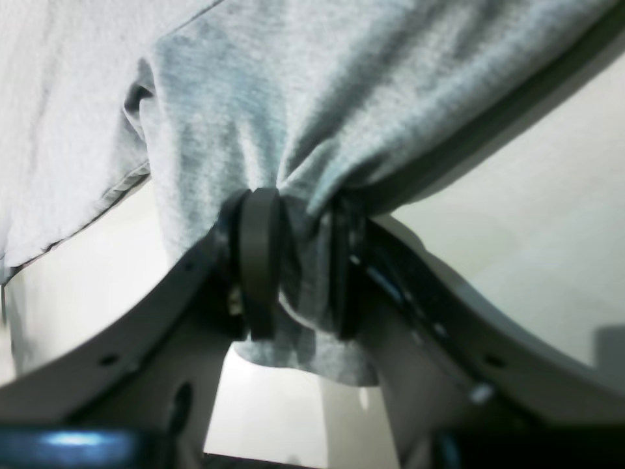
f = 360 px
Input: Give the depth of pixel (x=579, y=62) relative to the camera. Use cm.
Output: 6.7
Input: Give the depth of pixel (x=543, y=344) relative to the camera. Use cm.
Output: 7.4
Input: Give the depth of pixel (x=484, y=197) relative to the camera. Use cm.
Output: 7.9
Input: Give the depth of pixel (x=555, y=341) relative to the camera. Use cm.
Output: 7.3
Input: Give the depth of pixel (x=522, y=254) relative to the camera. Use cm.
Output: 7.6
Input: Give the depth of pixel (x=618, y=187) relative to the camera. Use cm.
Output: 6.6
